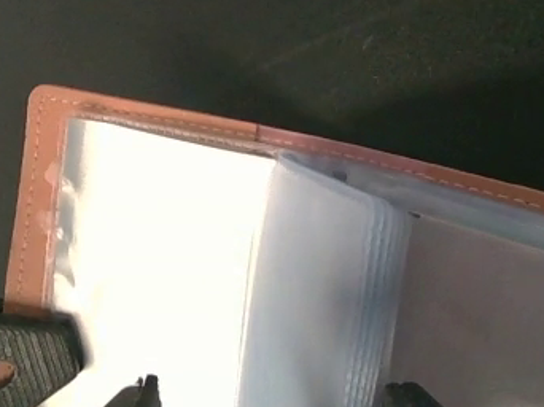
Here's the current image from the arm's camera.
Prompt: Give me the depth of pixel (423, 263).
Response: 10.9 cm

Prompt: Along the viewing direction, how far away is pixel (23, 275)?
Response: 15.9 cm

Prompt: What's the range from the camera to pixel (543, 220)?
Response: 10.4 cm

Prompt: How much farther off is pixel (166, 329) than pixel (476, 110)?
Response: 2.3 cm

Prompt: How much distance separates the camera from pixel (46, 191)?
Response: 15.0 cm

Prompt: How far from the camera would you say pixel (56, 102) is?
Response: 14.6 cm

